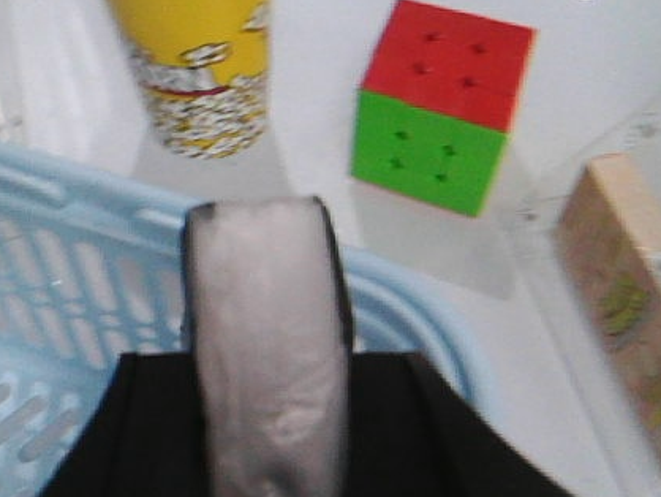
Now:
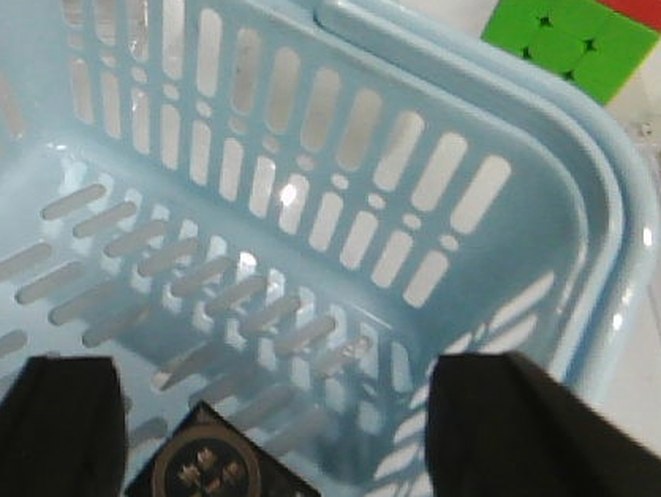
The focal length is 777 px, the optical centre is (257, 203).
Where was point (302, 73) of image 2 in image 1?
[141, 275]
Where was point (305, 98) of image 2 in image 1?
[153, 294]
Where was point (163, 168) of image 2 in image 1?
[60, 359]
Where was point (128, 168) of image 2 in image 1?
[29, 362]
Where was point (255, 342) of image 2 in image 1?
out of view
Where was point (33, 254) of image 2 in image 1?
out of view
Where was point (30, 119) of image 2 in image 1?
out of view
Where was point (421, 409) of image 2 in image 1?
out of view
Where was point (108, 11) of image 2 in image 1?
out of view
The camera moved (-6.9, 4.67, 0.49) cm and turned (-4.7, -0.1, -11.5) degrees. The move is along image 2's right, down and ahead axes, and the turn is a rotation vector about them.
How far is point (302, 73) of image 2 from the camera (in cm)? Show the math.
Match in image 1: (141, 275)
Lens distortion: small
Without the rotation = (141, 275) rotated by (4.7, 0.1, 11.5) degrees = (137, 187)
Shift in x = 137 - 302 = -165 px
Pixels from centre = 137 - 257 = -120 px
Depth = (focal length * move right - pixels from centre * move ahead) / shift = (777 * (-6.9) - (-120) * 0.49) / (-165) = (-5361.3 - (-58.8)) / (-165) = -5302.5 / (-165) = 32.1 cm
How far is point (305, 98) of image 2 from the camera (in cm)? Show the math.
Match in image 1: (153, 294)
Lens distortion: small
Without the rotation = (153, 294) rotated by (4.7, 0.1, 11.5) degrees = (145, 208)
Shift in x = 145 - 305 = -160 px
Pixels from centre = 145 - 257 = -112 px
Depth = (focal length * move right - pixels from centre * move ahead) / shift = (777 * (-6.9) - (-112) * 0.49) / (-160) = (-5361.3 - (-54.88)) / (-160) = -5306.42 / (-160) = 33.2 cm
